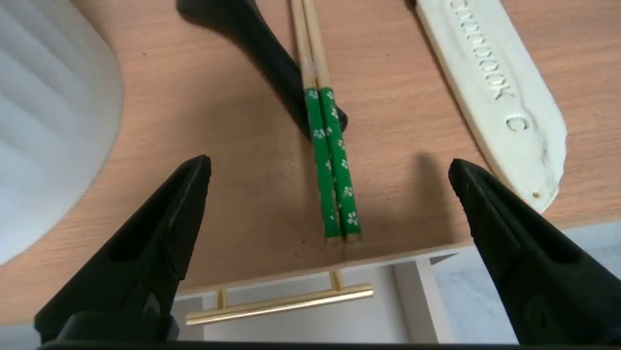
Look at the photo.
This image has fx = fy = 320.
**Question:** For my depth test, please say which of point (149,94) and the white utensil handle at pixel (498,89) is the farther object. Reply in plain English.
**Answer:** Farther: point (149,94)

**Question:** In this picture, how far from the camera is the black utensil at pixel (259,51)? [mm] Reply in plain English.
**Answer:** Its depth is about 168 mm.

**Question:** depth from camera for point (96,51)
[mm] Reply in plain English.
**Answer:** Roughly 163 mm from the viewpoint.

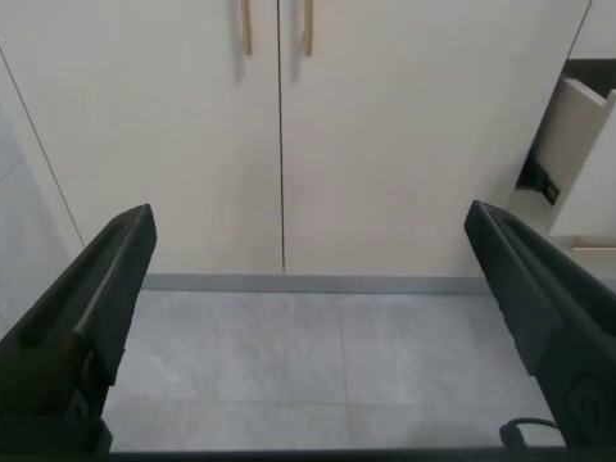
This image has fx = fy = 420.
**Question:** For my depth test, please say which of point (333,96) and point (429,389) is the farther object. Reply in plain English.
**Answer:** Farther: point (429,389)

**Question:** In this picture, how far from the camera is point (30,284)? [mm] Reply in plain English.
**Answer:** Its depth is about 633 mm.

**Question:** depth from camera for point (190,188)
[mm] Reply in plain English.
**Answer:** Roughly 661 mm from the viewpoint.

